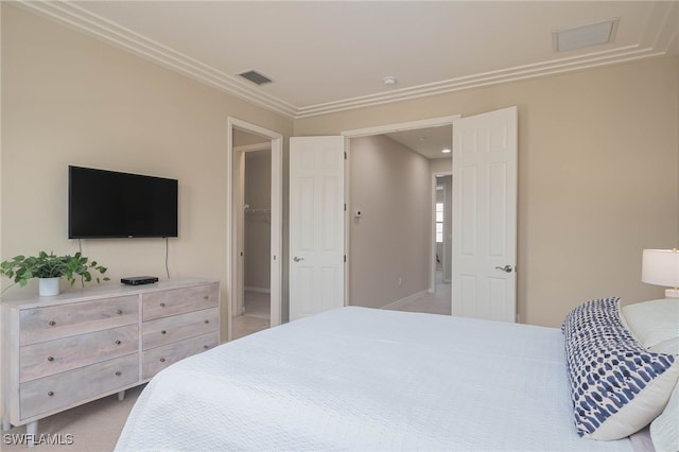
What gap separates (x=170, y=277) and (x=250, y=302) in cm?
325

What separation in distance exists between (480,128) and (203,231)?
2.80 metres

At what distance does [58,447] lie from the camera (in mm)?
2096

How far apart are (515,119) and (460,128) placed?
1.66 ft

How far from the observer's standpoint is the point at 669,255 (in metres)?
2.37

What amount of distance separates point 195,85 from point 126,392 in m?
2.65

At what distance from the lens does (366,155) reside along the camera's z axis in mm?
5309

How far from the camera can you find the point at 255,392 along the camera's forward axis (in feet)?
4.02

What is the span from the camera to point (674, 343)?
1164 mm

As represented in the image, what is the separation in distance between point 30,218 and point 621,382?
3092 mm

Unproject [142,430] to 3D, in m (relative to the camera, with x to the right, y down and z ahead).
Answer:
(-0.68, 0.71, 1.32)

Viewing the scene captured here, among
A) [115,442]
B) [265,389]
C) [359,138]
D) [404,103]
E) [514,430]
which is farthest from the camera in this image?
[359,138]

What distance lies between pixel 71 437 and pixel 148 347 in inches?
24.9

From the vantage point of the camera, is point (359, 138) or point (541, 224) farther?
point (359, 138)

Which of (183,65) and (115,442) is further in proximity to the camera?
(183,65)

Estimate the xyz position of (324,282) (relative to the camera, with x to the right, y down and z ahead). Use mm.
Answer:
(-178, 656, 4395)

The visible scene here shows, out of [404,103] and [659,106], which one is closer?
[659,106]

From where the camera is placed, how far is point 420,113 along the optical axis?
13.5ft

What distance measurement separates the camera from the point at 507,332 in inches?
77.7

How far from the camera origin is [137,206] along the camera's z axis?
9.75ft

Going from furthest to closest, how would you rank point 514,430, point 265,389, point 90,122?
1. point 90,122
2. point 265,389
3. point 514,430

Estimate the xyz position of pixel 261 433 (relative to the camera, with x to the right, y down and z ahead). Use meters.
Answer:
(-0.23, 0.61, 1.13)

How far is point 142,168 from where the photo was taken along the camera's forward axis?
309cm
